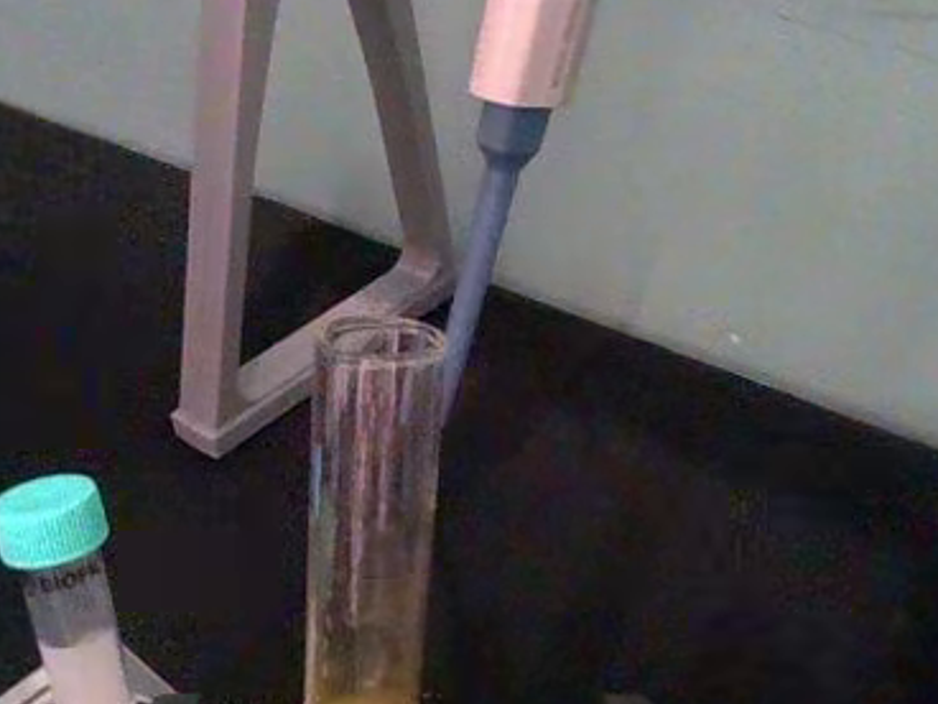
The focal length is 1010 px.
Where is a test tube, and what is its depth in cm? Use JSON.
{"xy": [375, 396], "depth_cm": 13.0}
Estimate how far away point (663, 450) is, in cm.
38.8
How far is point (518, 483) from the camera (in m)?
0.377
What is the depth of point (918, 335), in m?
0.372
